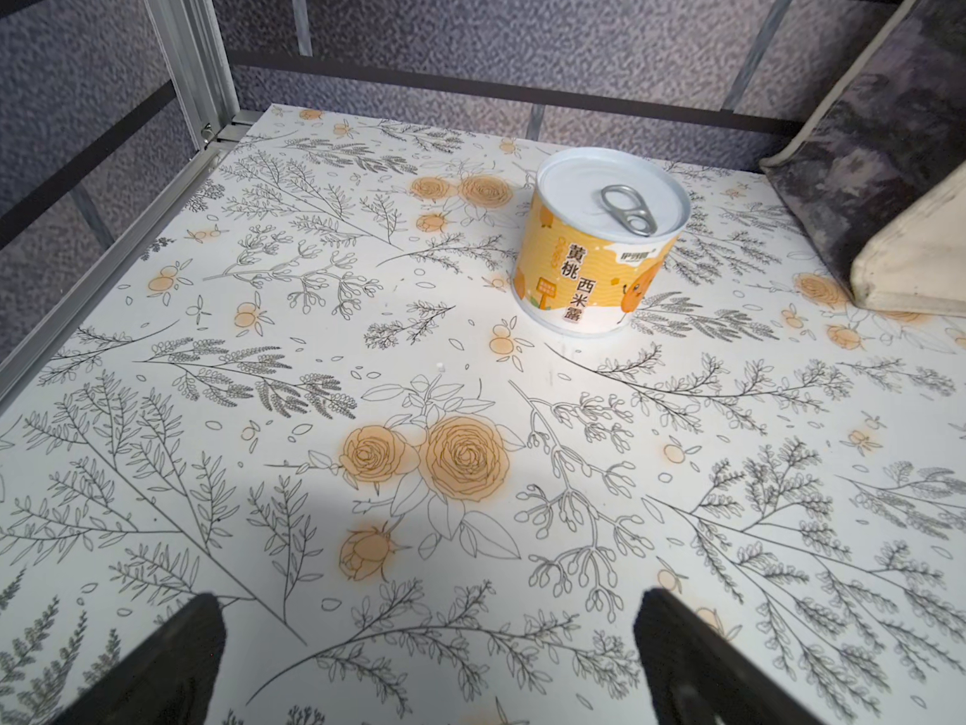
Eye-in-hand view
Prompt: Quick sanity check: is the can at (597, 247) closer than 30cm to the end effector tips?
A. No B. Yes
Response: B

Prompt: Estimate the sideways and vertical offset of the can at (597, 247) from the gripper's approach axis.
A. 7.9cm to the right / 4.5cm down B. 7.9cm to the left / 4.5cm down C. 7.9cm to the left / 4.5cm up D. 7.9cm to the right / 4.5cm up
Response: D

